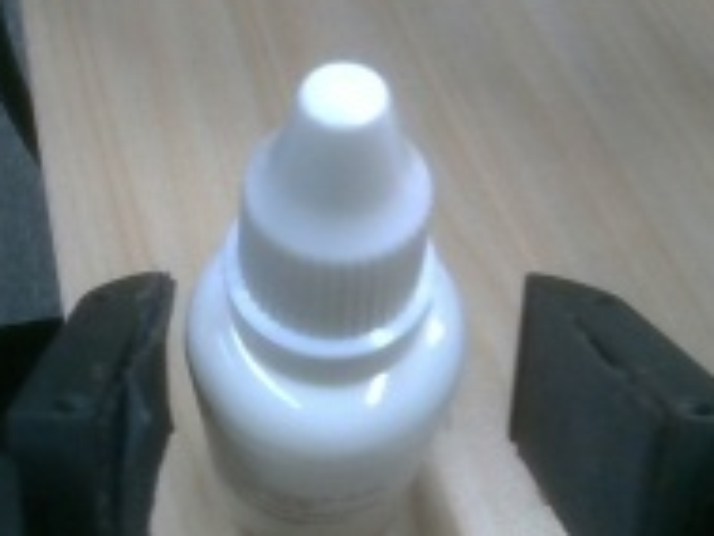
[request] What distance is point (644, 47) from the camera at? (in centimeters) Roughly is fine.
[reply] 18 cm
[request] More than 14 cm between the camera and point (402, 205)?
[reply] nope
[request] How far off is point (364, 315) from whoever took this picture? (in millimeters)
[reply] 73 mm
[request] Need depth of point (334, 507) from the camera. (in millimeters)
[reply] 97 mm
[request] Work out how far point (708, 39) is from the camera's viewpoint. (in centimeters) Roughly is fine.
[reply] 18 cm
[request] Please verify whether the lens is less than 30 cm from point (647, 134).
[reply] yep
